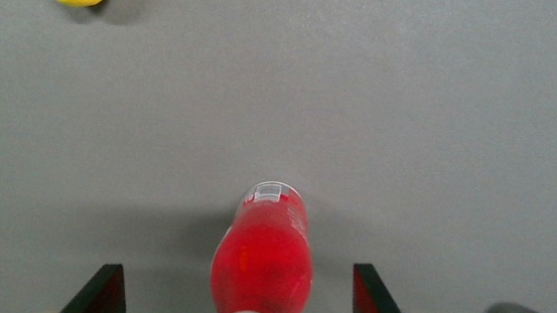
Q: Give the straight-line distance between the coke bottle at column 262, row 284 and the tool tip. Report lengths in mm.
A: 12 millimeters
